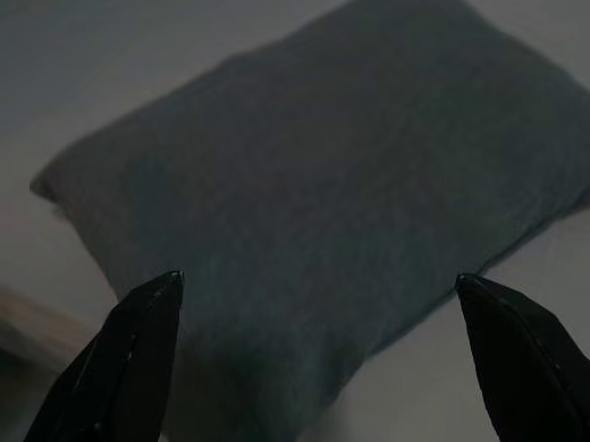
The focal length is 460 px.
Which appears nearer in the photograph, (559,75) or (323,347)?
(323,347)

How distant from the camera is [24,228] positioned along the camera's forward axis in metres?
0.393

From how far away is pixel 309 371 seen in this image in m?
0.227

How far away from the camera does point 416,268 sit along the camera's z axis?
0.850 feet

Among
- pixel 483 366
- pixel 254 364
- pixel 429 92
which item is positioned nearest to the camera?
pixel 483 366

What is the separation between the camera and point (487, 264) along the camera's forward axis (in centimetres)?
28.9

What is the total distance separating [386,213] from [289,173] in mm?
60

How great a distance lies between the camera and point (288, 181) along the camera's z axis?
26.8 centimetres

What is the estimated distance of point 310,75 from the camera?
317 mm

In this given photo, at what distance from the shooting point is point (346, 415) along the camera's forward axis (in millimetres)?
291

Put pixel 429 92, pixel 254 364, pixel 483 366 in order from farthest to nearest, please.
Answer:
pixel 429 92 > pixel 254 364 > pixel 483 366

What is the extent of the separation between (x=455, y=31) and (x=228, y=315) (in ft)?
0.865

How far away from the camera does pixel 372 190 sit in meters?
0.266

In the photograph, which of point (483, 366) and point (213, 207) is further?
point (213, 207)

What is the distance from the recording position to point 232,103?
12.03 inches

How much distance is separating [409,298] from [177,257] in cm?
13.0

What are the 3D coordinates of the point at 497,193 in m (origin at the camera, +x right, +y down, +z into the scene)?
(0.123, -0.017, 0.282)

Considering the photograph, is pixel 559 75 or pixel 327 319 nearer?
pixel 327 319

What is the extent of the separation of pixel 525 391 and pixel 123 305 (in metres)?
0.077

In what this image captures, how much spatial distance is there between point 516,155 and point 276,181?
0.152 metres

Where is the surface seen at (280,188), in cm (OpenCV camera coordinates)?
(-0.8, -1.9, 26.6)

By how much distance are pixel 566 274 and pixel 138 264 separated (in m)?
0.305

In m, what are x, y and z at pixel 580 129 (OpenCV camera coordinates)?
(0.188, -0.060, 0.308)
